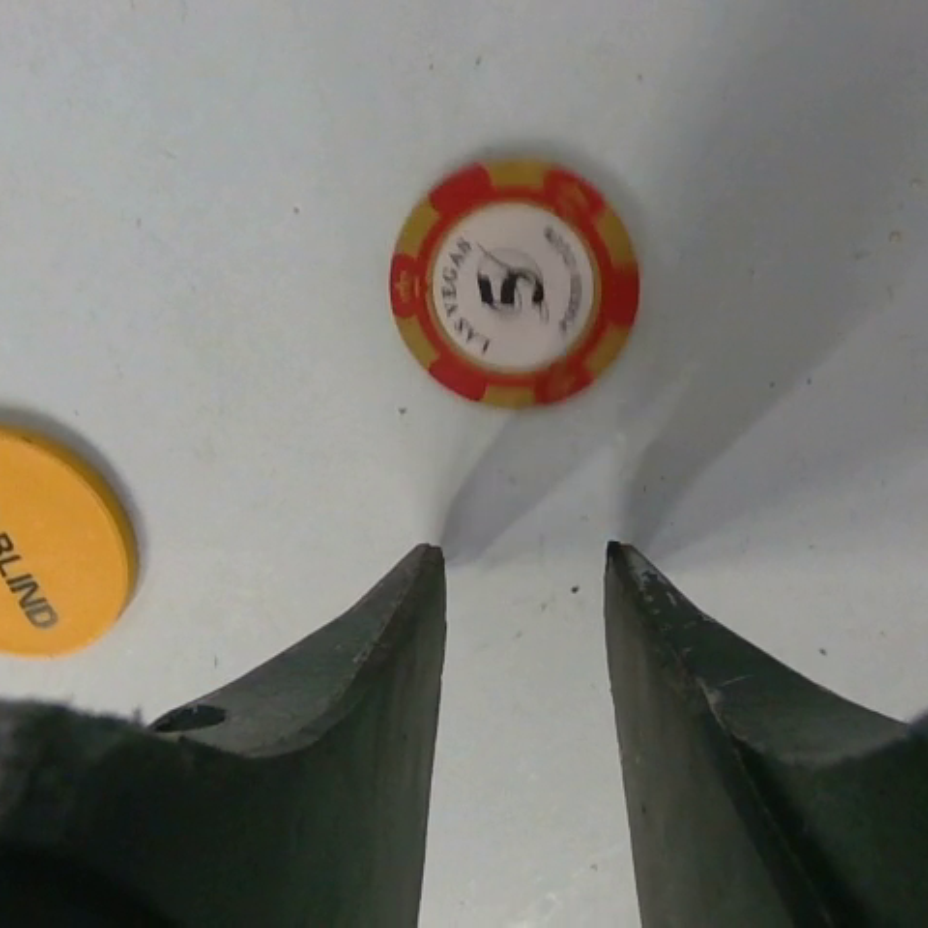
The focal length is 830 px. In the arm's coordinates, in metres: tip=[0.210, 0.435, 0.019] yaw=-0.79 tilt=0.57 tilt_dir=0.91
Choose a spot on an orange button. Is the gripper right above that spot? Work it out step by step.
Orange button: at (10, 546)
Where the gripper would land: (525, 555)
Offset right in the image ≈ -0.096 m
Offset up in the image ≈ 0.001 m
Image right, in the arm's axes = (cos(yaw), sin(yaw)) = (cos(-0.79), sin(-0.79)) = (0.704, -0.710)
Image up, in the arm's axes = (-sin(yaw), cos(yaw)) = (0.710, 0.704)
Move = offset right × image right + offset up × image up = -0.096 × (0.704, -0.710) + 0.001 × (0.710, 0.704) = (-0.067, 0.069) m
New position = tip + move = (0.210, 0.435) + (-0.067, 0.069) = (0.143, 0.504) m
Distance to move = √((-0.067)² + 0.069²) = 0.096 m
Lined up (within 0.02 m)? 0.096 ≥ 0.02, so no
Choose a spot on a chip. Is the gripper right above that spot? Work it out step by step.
Chip: at (511, 269)
Where the gripper would land: (525, 555)
Offset right in the image ≈ -0.002 m
Offset up in the image ≈ 0.051 m
Image right, in the arm's axes = (cos(yaw), sin(yaw)) = (cos(-0.79), sin(-0.79)) = (0.704, -0.710)
Image up, in the arm's axes = (-sin(yaw), cos(yaw)) = (0.710, 0.704)
Move = offset right × image right + offset up × image up = -0.002 × (0.704, -0.710) + 0.051 × (0.710, 0.704) = (0.035, 0.037) m
New position = tip + move = (0.210, 0.435) + (0.035, 0.037) = (0.245, 0.472) m
Distance to move = √(0.035² + 0.037²) = 0.051 m
Lined up (within 0.02 m)? 0.051 ≥ 0.02, so no
